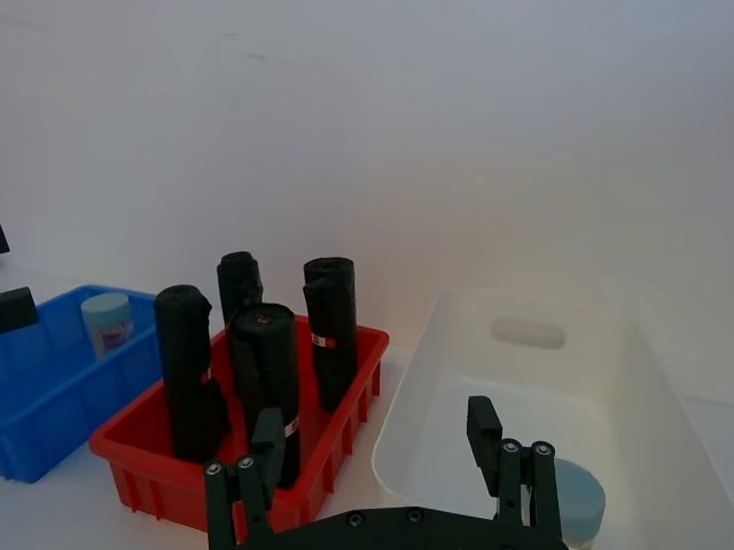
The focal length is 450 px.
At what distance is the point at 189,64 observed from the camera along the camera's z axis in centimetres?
55.9

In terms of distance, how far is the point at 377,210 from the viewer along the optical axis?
0.549 m

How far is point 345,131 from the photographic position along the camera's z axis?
0.527 m

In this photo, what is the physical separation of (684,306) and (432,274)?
0.886 ft

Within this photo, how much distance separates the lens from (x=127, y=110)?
612 mm

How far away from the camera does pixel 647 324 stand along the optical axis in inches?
19.47

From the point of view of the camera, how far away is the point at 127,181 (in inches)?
25.89

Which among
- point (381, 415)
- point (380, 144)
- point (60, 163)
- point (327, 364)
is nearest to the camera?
point (327, 364)

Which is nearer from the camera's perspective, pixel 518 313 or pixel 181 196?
pixel 518 313

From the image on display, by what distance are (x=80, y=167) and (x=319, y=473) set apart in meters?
0.616

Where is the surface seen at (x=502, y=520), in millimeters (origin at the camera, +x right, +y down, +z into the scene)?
(36, 64, 116)

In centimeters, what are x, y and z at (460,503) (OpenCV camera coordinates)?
(8.0, 19.2, 37.8)

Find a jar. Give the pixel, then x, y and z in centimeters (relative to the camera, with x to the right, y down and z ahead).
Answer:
[569,499], at (12.6, 13.8, 27.7)

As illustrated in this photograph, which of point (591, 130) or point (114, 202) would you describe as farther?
point (114, 202)

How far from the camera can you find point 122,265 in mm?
728

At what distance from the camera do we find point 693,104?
0.410 metres

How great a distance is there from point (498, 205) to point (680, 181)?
0.173 m

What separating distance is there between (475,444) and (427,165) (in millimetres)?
404
